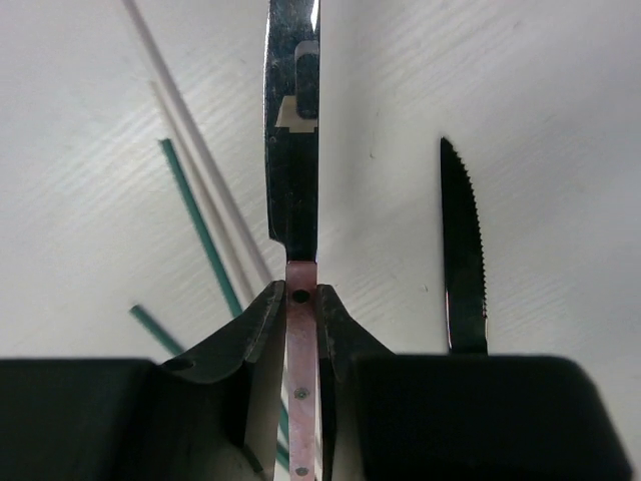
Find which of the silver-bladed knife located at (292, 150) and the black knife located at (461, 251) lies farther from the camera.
The black knife
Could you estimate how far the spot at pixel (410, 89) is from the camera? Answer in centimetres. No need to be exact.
16 centimetres
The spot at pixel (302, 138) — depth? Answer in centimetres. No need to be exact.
12 centimetres
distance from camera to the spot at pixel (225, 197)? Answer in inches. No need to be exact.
7 inches
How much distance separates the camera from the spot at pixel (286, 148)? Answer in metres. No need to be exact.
0.12 metres
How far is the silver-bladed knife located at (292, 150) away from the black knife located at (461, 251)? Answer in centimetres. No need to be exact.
10 centimetres
